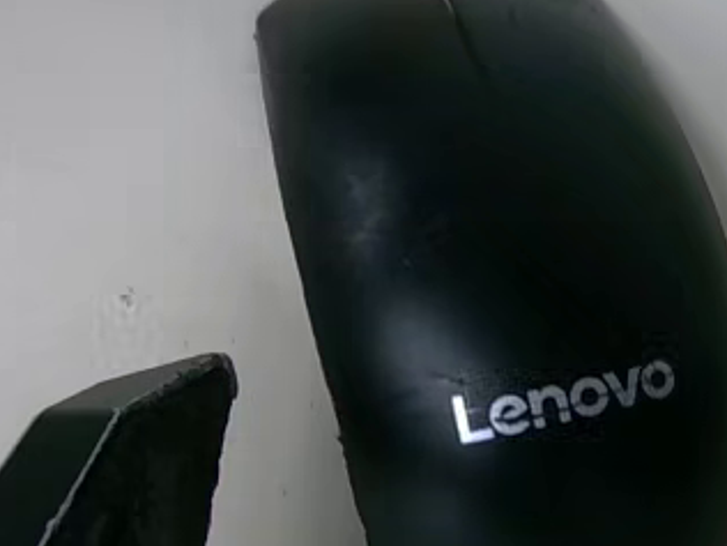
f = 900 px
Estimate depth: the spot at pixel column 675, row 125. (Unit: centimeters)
About 12.9 centimeters.

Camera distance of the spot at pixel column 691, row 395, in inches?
Maybe 4.1 inches.

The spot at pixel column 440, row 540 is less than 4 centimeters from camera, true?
no

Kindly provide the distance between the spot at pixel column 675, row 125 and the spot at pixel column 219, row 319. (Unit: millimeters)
I get 72 millimeters.

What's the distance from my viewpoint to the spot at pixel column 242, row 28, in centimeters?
Close to 16.0 centimeters.

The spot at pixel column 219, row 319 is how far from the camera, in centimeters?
Around 13.3 centimeters.

